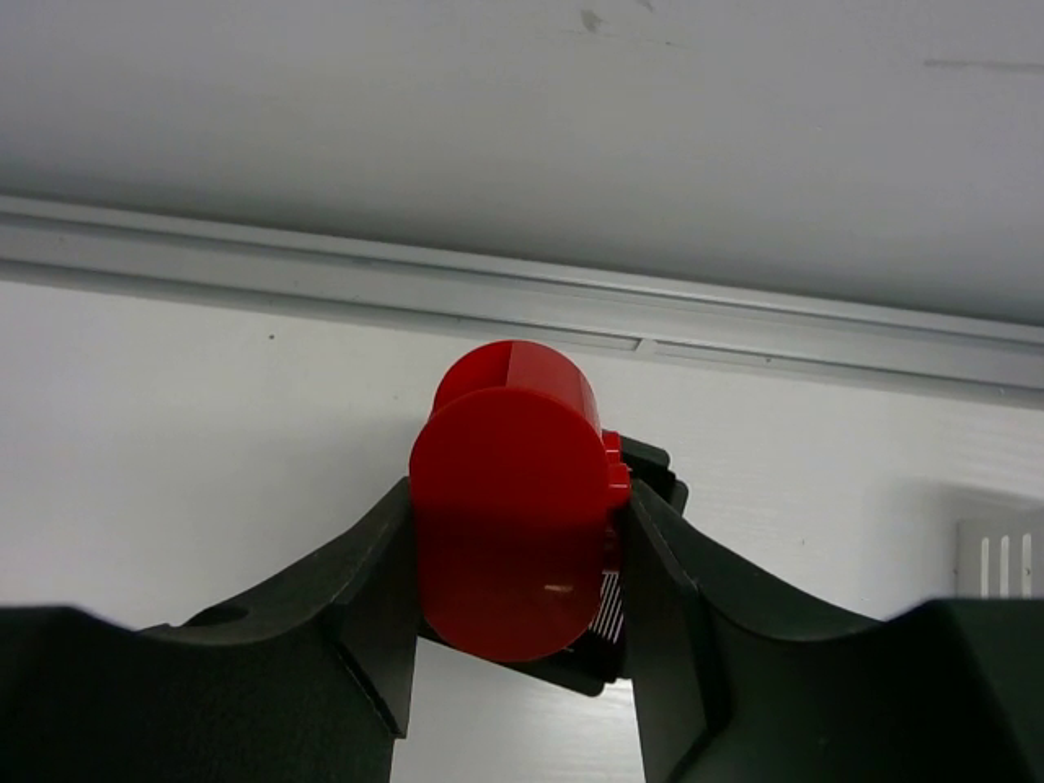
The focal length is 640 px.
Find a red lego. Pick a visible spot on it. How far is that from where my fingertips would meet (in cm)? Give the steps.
Where the fingertips would meet: at (521, 492), depth ≈ 14.9 cm
Red lego: at (514, 464), depth ≈ 12.1 cm
Forward = object depth - fingertip depth = 12.1 - 14.9 = -2.8 cm
Right of the fingertips ≈ -0.1 cm
Down from the fingertips ≈ -0.9 cm
Total distance = √(forward² + right² + down²) = √((-2.8)² + (-0.1)² + (-0.9)²) = 2.9 cm
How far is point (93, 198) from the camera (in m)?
0.374
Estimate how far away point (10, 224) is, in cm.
36.7
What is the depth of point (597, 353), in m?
0.357
